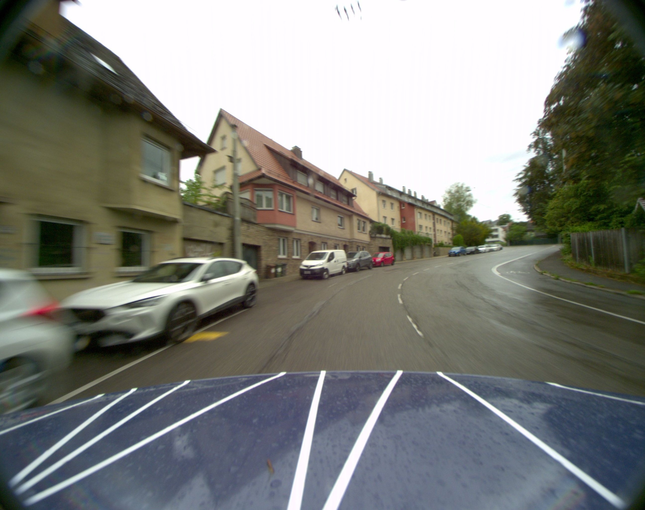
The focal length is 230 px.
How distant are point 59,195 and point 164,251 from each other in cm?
288

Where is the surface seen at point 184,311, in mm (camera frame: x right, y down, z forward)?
(-2609, 1003, 4231)

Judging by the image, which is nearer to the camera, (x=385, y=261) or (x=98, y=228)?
(x=98, y=228)

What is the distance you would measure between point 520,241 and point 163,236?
9982 centimetres

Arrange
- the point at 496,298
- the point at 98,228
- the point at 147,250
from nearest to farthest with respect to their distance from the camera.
the point at 98,228 → the point at 147,250 → the point at 496,298

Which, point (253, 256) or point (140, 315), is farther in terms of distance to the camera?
point (253, 256)

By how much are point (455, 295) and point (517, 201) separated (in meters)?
31.3

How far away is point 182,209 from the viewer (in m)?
9.21

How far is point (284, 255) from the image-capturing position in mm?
17035

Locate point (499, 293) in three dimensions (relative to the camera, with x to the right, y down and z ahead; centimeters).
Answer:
(685, 141, 885)

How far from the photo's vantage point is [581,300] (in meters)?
7.31

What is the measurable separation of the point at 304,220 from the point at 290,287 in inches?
312

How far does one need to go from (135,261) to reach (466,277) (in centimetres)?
1590

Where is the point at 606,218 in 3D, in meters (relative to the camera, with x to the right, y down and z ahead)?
(18.32, -2.52, 14.69)

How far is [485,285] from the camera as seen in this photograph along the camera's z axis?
1072 cm

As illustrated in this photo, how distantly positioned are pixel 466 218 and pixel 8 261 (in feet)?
273

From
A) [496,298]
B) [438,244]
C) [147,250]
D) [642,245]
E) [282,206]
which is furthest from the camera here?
[438,244]

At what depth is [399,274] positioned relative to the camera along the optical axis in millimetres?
16329

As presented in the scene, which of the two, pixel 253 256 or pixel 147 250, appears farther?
pixel 253 256

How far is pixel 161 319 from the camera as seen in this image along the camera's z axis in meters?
3.65

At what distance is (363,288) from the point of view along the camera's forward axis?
35.6 ft

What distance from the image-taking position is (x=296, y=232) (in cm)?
1748

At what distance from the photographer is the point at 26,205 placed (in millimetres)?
4949
